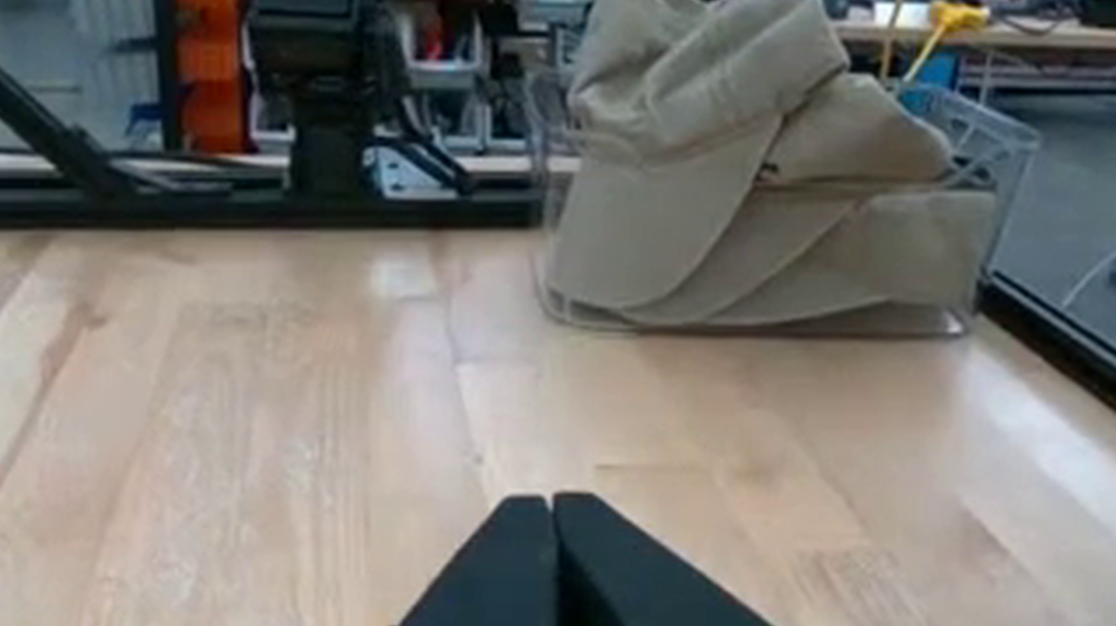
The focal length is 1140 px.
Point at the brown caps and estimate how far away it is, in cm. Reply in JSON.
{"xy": [743, 152], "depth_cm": 55.4}
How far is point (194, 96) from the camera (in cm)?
249.9
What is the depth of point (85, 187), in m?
0.723
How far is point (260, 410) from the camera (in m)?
0.500
